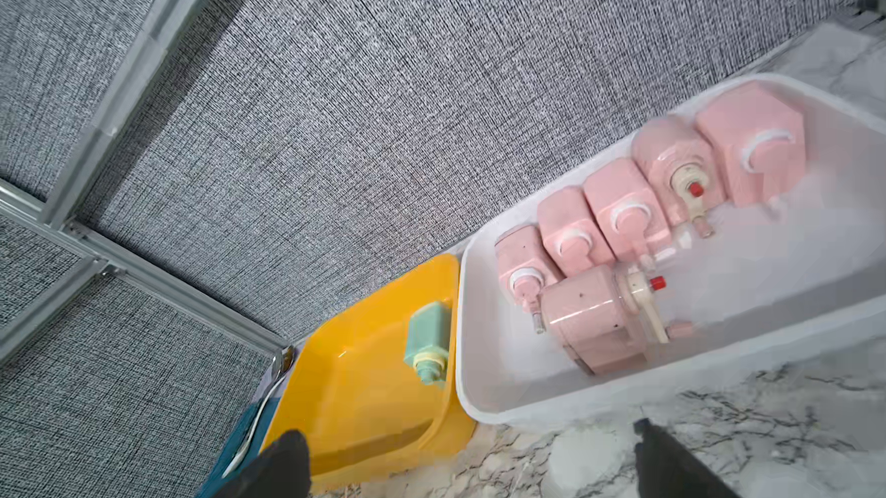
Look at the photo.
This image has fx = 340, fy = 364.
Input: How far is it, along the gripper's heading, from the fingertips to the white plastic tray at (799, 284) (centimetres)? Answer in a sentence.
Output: The forward offset of the white plastic tray at (799, 284) from the gripper's fingertips along the approach axis is 16 cm.
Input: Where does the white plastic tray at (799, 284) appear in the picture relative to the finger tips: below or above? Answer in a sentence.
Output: The white plastic tray at (799, 284) appears above the finger tips in the picture.
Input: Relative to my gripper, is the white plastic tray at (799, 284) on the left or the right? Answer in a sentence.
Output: The side of the gripper that the white plastic tray at (799, 284) is on is the right.
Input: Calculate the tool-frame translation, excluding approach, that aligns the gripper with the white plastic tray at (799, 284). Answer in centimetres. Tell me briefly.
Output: Move the gripper 25 cm right and 4 cm down.
